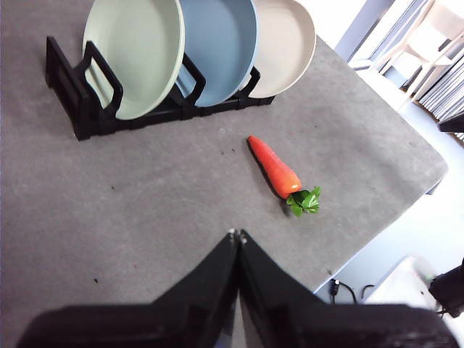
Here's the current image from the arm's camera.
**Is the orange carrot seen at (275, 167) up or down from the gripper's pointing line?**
down

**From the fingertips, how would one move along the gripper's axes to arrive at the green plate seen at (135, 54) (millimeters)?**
left: 146 mm / up: 67 mm / forward: 391 mm

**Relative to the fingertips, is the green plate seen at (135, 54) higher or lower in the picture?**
higher

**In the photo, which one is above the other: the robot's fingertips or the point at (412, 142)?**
the point at (412, 142)

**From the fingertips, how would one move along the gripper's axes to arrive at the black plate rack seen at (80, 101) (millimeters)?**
left: 192 mm / up: 13 mm / forward: 298 mm

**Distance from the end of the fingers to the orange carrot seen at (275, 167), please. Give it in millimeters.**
about 422 mm

